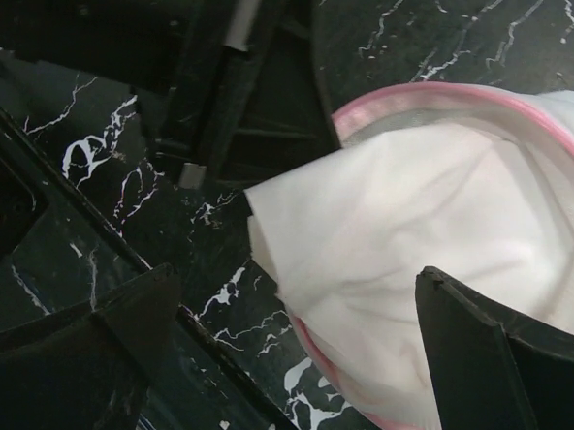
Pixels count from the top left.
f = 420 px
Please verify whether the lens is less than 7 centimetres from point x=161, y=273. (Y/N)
N.
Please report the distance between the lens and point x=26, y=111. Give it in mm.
303 millimetres.
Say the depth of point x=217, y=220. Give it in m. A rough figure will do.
0.26 metres.
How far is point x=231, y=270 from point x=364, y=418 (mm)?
115 millimetres.
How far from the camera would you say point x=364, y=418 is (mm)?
232 millimetres.
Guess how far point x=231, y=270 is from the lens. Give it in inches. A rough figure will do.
10 inches.
